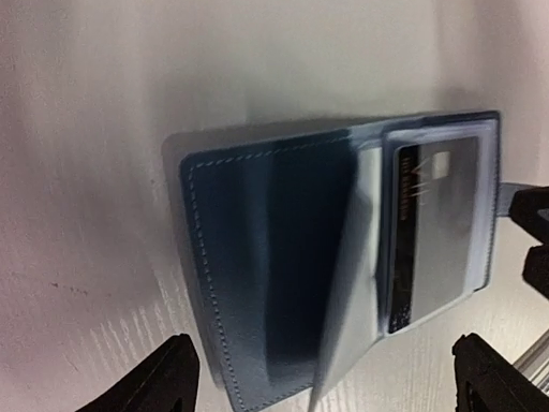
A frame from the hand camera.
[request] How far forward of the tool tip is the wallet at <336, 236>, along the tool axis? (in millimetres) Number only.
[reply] 52
